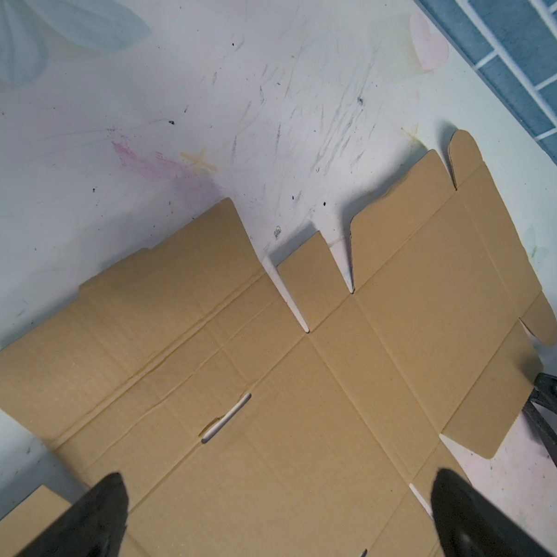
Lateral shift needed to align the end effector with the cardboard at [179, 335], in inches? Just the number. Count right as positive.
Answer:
-2.3
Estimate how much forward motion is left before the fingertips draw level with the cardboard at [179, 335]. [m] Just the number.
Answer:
0.093
